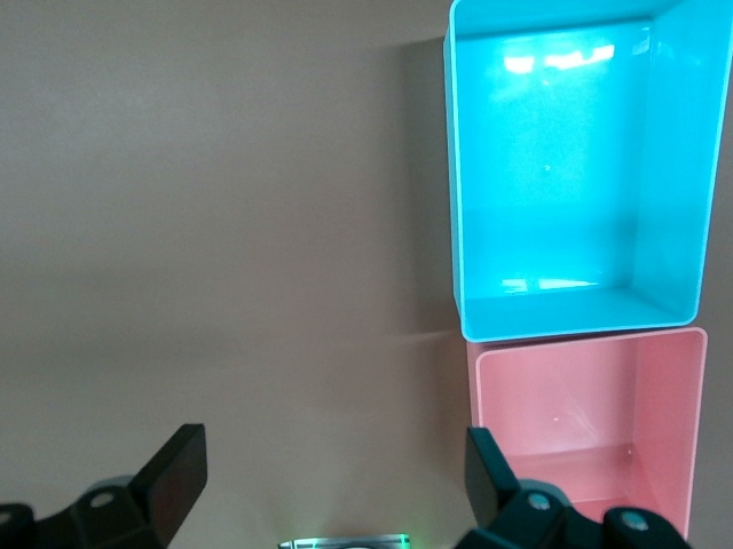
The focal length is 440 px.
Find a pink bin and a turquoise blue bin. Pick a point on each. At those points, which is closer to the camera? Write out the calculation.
Pink bin: pixel (591, 416), depth ≈ 58.6 cm
Turquoise blue bin: pixel (586, 105), depth ≈ 48.0 cm
Comparison: 48.0 < 58.6
Closer to the camera: turquoise blue bin
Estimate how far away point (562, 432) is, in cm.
59.3
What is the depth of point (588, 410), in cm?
58.3
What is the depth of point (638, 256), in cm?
52.1
